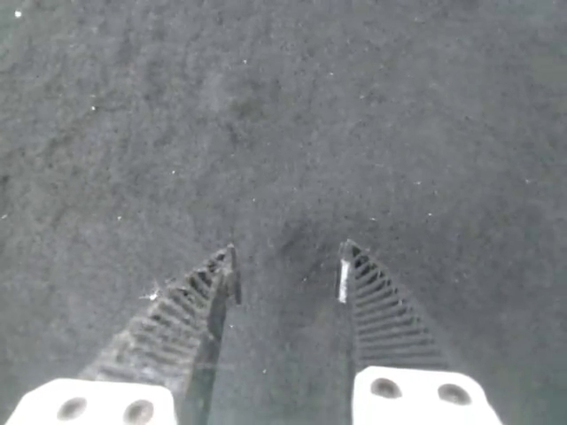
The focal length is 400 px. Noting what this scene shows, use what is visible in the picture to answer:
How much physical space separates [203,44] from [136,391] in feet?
0.390

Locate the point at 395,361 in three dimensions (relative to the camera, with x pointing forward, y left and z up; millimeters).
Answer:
(85, -25, -33)

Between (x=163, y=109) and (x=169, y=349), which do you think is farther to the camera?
(x=163, y=109)

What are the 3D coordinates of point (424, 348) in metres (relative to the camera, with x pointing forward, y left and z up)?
(0.088, -0.032, -0.031)

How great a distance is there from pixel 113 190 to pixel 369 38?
10.8 centimetres

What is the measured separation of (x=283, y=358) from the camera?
145 mm

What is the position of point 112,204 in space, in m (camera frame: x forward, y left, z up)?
(0.147, 0.061, 0.001)

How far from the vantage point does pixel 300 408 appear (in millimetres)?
144

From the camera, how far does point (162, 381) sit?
0.253 ft

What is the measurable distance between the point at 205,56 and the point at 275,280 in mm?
85

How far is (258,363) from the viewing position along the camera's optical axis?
0.475 ft

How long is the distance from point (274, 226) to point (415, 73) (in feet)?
0.245

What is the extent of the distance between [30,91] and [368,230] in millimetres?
133

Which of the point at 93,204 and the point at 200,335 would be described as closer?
the point at 200,335

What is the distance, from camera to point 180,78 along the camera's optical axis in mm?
147

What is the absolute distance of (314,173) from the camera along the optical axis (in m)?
0.146

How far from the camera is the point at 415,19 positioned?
5.73 inches

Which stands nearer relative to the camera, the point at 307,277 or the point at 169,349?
the point at 169,349

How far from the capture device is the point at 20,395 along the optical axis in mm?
147

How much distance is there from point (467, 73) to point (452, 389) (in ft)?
0.370

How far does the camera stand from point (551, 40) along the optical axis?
0.144 metres
